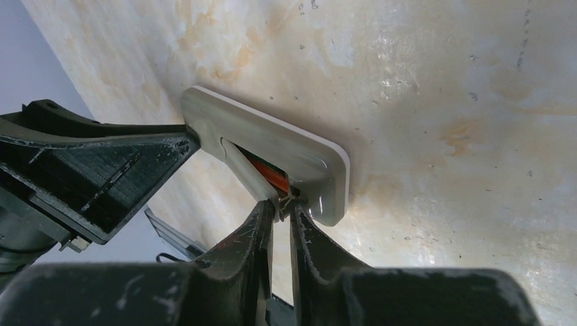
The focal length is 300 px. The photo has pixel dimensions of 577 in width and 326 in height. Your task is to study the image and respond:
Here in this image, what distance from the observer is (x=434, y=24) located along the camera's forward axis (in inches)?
3.51

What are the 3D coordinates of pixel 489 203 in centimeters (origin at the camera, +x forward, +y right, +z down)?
(10.6, 7.3, 1.4)

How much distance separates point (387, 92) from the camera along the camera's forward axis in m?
0.111

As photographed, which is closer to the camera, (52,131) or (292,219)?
(292,219)

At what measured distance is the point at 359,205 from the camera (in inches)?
6.14

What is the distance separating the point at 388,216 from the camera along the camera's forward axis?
0.145 metres

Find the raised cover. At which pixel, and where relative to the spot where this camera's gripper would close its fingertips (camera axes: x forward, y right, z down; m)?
(238, 159), offset (0.021, -0.025, -0.023)

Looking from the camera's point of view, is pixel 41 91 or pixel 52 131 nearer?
pixel 52 131

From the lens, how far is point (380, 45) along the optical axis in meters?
0.104

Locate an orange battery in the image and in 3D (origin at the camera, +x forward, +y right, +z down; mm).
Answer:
[269,178], at (162, -11, 7)

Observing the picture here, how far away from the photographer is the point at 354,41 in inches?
4.33

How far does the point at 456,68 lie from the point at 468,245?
0.074m

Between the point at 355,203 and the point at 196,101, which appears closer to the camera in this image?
the point at 355,203

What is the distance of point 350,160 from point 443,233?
0.052 meters

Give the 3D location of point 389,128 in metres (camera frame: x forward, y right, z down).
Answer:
(0.119, 0.041, -0.015)

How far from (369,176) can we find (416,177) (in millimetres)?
23

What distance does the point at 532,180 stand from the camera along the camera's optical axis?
0.093 meters

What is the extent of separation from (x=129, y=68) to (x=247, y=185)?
20.0cm

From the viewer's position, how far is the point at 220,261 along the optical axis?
0.073 m
